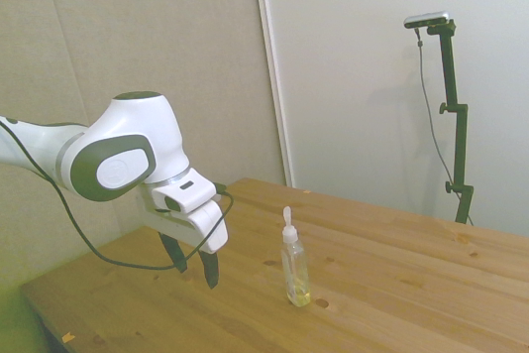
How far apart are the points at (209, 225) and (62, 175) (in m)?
0.209
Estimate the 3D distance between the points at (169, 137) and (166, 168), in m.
0.048
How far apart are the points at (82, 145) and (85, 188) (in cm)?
5.6
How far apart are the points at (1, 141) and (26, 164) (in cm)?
4.8
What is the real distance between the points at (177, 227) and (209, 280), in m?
0.108
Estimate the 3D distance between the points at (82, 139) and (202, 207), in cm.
19.1
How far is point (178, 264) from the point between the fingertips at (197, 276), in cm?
4.4
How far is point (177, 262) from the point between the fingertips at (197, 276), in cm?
4.6
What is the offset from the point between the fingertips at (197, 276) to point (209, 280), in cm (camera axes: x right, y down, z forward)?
3.2, -0.9, -4.3
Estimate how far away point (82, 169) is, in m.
0.493
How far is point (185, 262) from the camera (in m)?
0.731
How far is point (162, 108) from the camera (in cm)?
57.5
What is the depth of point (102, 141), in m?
0.510
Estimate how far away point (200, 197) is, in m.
0.586
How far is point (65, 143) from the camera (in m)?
0.531
